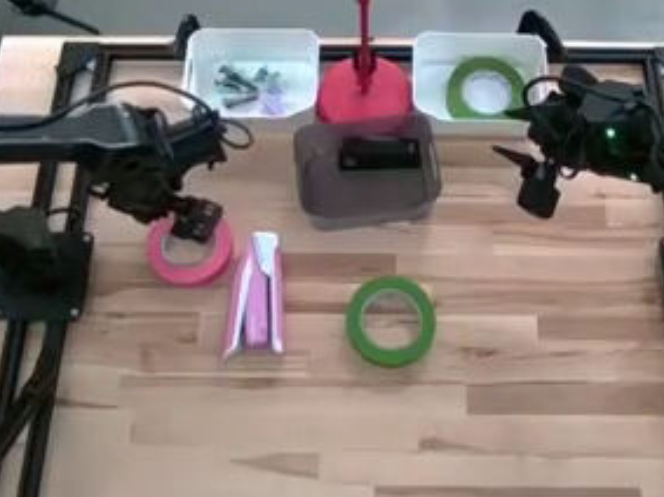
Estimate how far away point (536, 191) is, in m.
0.891
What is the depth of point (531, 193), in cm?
89.0
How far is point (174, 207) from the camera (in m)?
0.975
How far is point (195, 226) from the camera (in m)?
0.958
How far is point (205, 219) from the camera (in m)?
0.963
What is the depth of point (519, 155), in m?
0.934
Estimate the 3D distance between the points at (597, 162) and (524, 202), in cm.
9.6
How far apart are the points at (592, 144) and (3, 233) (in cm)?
69.0
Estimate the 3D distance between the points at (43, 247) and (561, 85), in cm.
66.2
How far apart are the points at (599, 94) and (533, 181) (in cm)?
13.7
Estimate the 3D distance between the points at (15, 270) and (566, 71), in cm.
71.9
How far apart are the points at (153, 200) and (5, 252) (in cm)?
18.0
